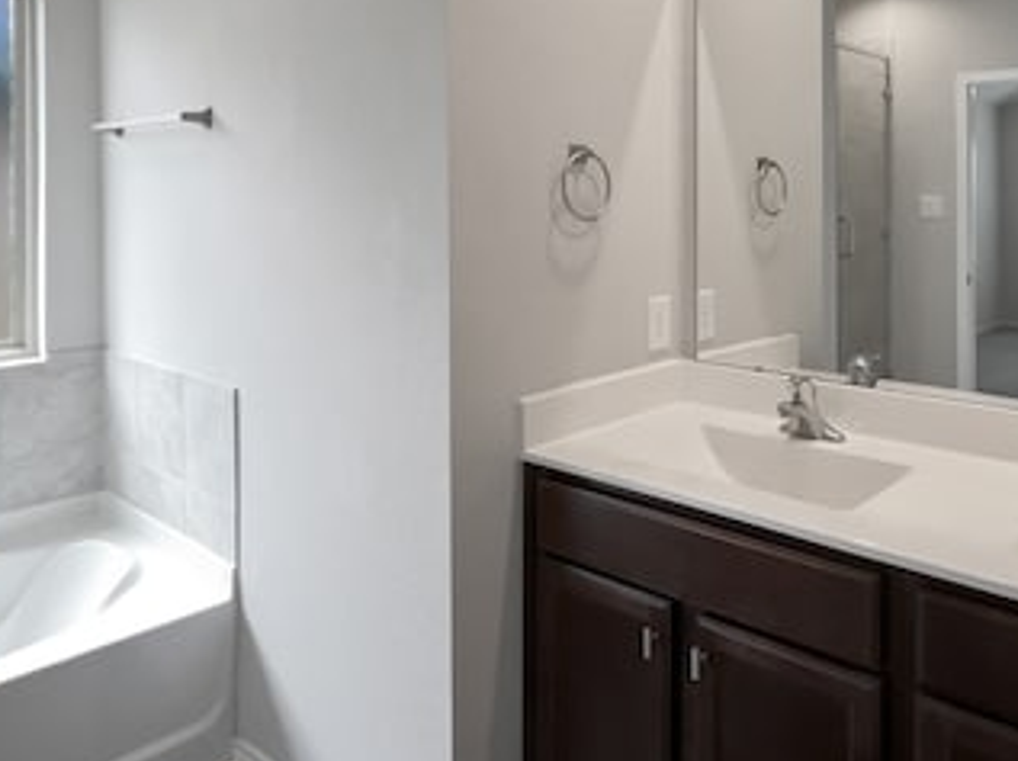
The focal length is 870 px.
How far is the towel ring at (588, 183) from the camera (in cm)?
188.2
